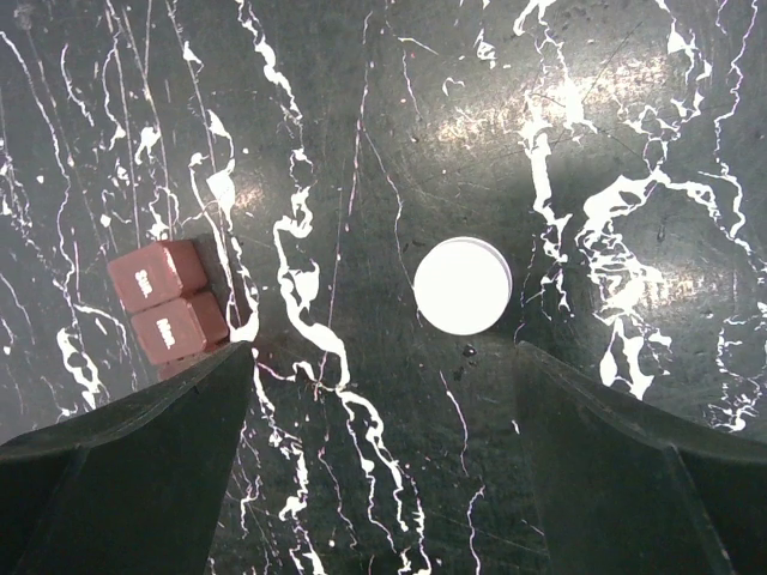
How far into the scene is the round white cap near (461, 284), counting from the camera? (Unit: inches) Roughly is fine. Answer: 7 in
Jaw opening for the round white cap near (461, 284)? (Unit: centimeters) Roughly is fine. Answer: 4 cm
